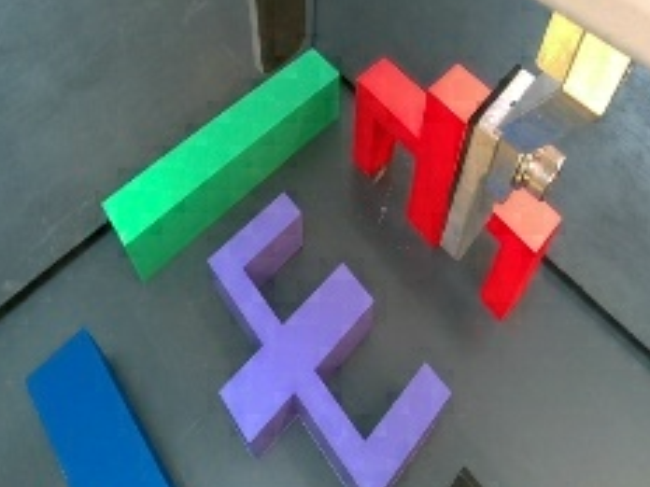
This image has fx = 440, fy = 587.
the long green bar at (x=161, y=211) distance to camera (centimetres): 30.7
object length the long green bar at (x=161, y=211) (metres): 0.196
